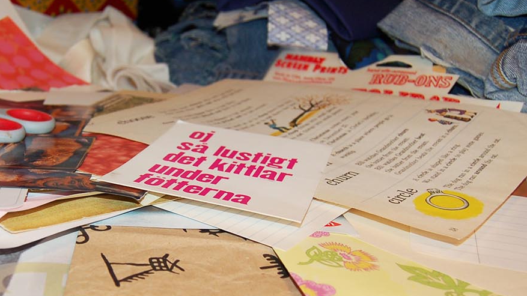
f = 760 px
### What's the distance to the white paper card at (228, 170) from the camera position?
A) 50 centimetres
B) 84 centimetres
A) 50 centimetres

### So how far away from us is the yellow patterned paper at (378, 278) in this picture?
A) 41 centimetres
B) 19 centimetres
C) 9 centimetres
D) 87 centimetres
A) 41 centimetres

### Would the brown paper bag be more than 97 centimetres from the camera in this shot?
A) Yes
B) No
B) No

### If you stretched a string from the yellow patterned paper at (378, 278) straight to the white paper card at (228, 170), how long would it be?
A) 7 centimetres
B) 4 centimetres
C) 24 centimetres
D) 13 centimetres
D) 13 centimetres

